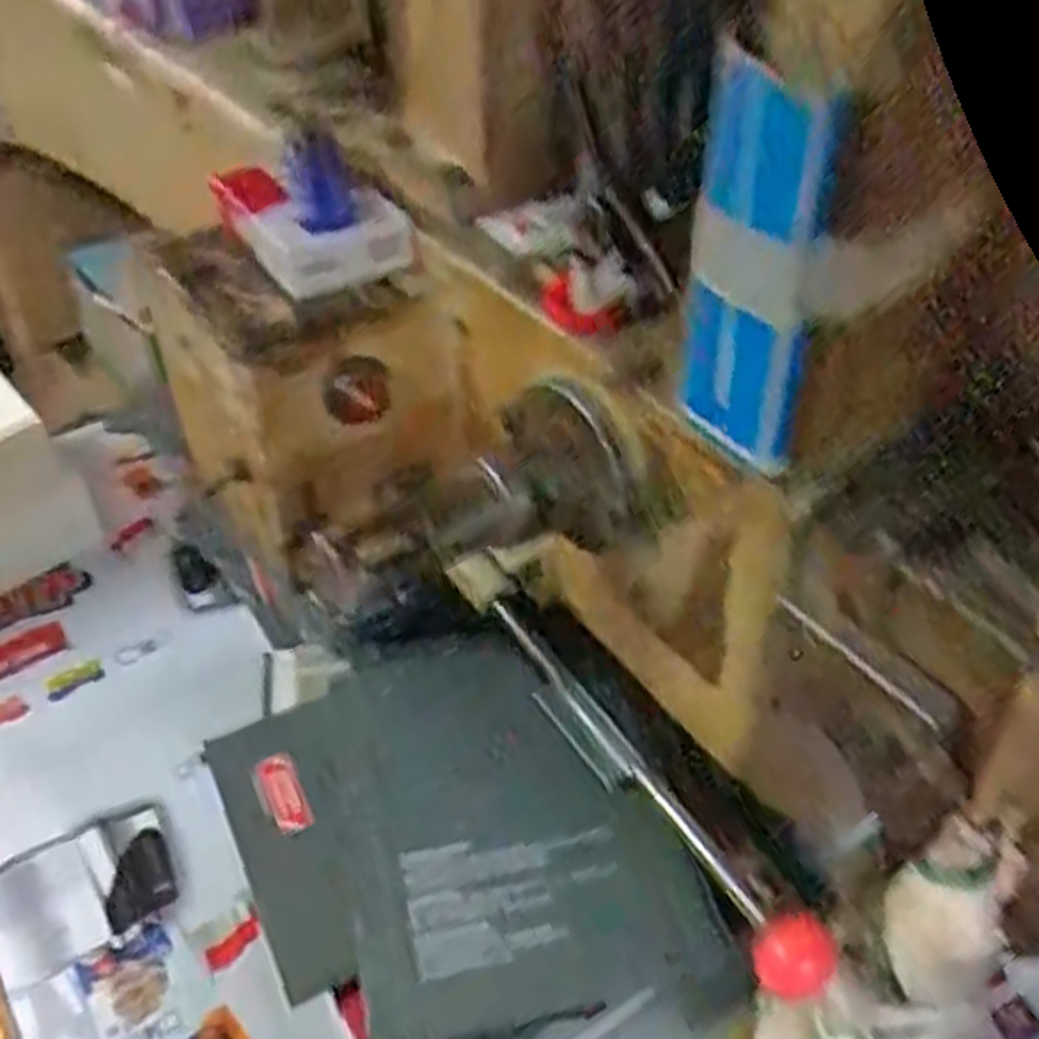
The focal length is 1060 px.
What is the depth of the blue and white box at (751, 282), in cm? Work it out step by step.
Opposite edges: (786, 83), (724, 450)
Physical span ≈ 10.6 cm
Apparent span = √((786 - 724)² + (450 - 83)²) = 372 px
Distance from the camera = focal length × physical span / apparent span = 1060 × 10.6 / 372 = 30.2 cm
